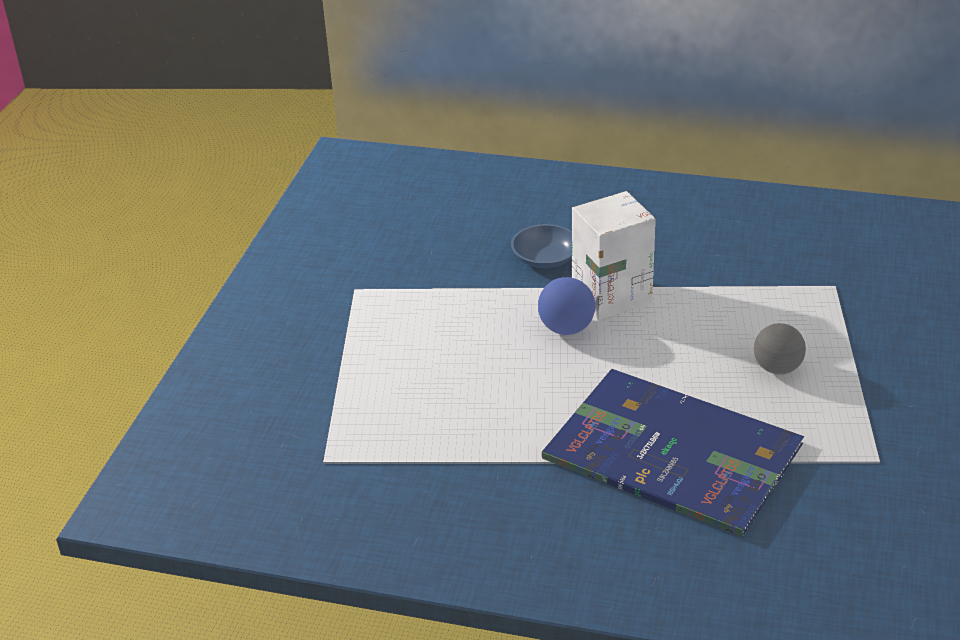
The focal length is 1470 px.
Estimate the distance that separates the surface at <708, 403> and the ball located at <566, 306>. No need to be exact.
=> 0.2 meters.
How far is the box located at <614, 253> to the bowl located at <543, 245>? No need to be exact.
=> 0.2 meters.
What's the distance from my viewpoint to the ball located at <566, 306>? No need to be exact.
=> 1.7 meters.
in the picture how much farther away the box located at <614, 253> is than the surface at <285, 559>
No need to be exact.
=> 0.2 meters.
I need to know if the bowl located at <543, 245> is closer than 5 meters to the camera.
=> Yep.
